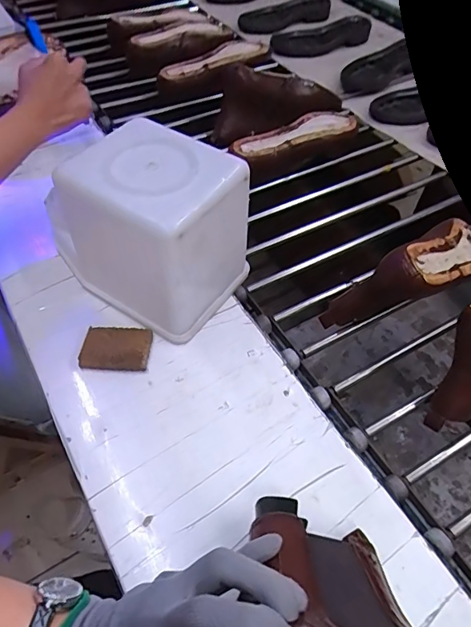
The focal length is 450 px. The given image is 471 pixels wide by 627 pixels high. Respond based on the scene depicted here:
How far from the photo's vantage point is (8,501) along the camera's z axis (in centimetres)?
114.9

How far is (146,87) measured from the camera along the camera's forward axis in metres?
0.931

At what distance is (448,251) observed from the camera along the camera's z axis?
1.773 feet

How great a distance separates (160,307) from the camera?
18.28 inches

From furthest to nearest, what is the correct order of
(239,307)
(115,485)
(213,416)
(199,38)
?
(199,38), (239,307), (213,416), (115,485)

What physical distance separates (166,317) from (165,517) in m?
0.191

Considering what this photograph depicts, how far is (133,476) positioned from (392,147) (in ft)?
2.335

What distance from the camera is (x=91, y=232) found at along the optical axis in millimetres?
471

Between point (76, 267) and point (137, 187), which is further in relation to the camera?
point (76, 267)

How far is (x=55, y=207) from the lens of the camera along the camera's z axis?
0.521 m

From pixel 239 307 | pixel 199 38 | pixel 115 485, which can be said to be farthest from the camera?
pixel 199 38

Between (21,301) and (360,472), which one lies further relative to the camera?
(21,301)

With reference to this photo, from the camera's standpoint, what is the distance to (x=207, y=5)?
3.978 ft

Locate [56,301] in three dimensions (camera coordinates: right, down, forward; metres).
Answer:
(-0.210, -0.014, 0.526)

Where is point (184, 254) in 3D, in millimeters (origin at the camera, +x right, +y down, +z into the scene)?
(-45, -53, 400)

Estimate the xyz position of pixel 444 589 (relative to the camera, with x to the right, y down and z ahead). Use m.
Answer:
(0.169, 0.224, 0.363)

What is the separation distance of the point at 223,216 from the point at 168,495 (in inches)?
10.30

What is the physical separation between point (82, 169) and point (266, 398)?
0.948 ft

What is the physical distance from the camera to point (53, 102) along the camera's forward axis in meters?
0.547

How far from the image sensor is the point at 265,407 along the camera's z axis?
0.452m

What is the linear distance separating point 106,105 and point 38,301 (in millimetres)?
542

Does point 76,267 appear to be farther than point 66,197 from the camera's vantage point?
Yes

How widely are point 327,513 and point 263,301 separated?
30.6 centimetres
